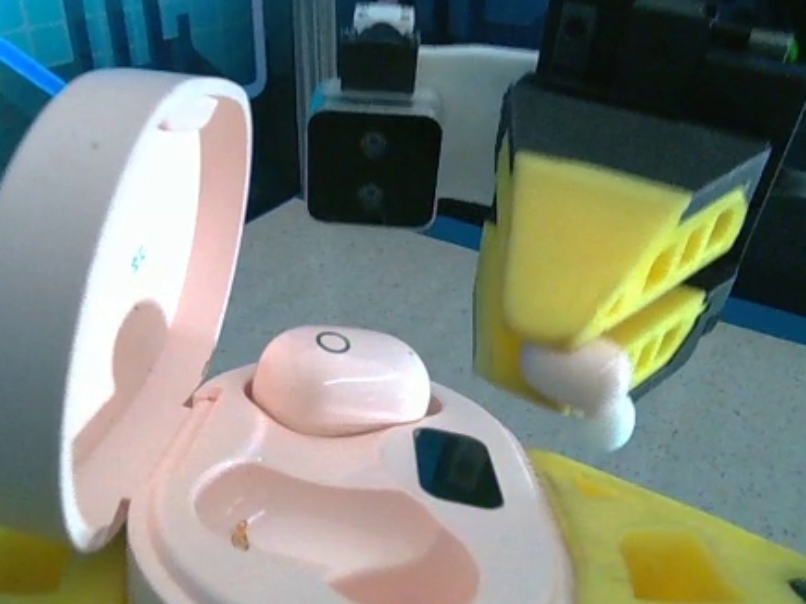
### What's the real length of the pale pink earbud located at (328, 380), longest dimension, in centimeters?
2.0 cm

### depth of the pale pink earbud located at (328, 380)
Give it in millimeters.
77 mm

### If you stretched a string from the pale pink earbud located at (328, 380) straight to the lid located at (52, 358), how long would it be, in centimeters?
3.6 cm

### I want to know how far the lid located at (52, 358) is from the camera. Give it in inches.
1.8 in

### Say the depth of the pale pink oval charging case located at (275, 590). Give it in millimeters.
51 mm

